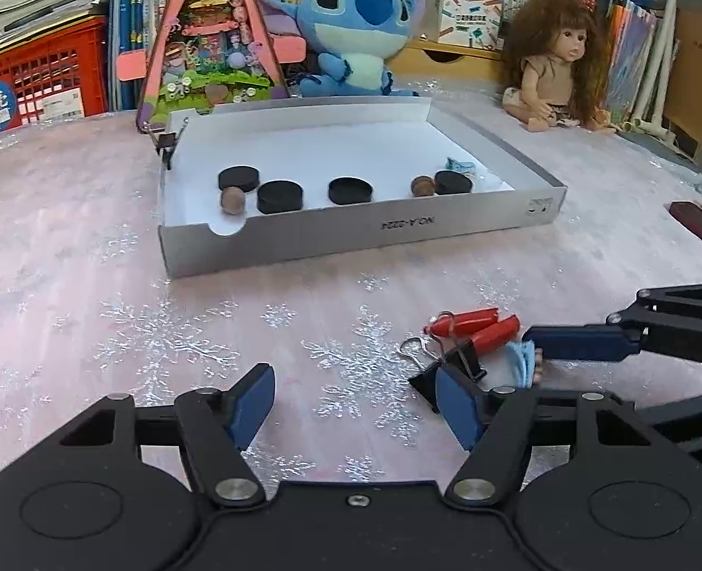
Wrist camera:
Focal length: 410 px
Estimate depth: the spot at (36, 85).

36.3 cm.

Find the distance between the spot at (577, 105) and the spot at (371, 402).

63.5 cm.

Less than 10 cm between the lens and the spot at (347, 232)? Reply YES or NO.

NO.

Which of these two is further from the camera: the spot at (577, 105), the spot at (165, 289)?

The spot at (577, 105).

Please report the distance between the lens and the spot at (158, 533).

4.6 cm.

